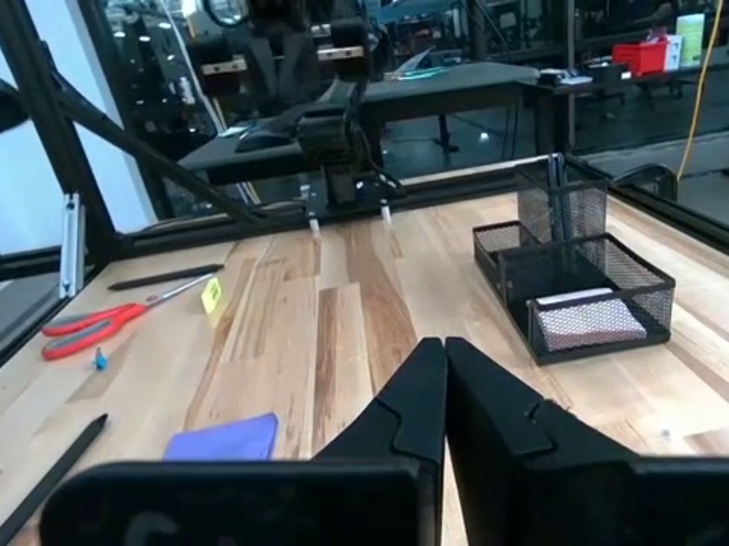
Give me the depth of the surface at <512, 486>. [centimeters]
I'd estimate 6.0 cm.
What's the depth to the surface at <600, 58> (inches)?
The camera is 97.6 in from the surface at <600, 58>.
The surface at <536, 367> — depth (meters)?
About 0.361 m.
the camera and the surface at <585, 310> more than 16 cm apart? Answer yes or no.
yes
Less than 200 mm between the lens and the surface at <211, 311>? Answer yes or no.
no
